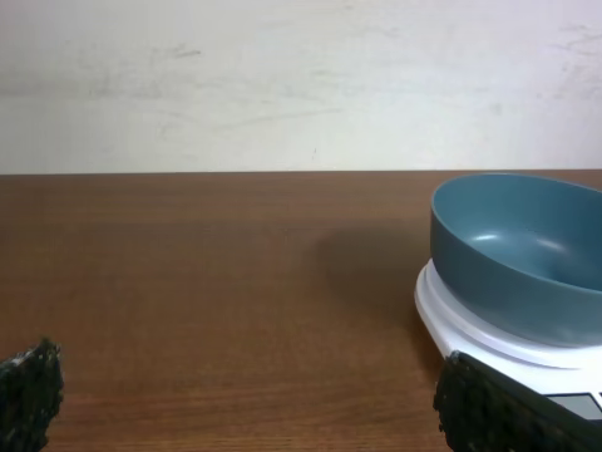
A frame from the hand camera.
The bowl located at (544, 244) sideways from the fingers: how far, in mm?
From here, 255 mm right.
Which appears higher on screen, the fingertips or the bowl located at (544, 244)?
In the photo, the bowl located at (544, 244) appears higher than the fingertips.
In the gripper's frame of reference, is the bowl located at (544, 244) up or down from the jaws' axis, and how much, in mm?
For the arm to point straight at the bowl located at (544, 244), its up/down shift in the gripper's own frame is 99 mm down.
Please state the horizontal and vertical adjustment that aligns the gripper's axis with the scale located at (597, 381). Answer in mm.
Move the gripper 228 mm right and 138 mm down.
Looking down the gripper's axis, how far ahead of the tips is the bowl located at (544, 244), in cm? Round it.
The bowl located at (544, 244) is 24 cm ahead.
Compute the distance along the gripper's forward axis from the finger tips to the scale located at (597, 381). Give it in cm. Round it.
I'd say 13 cm.
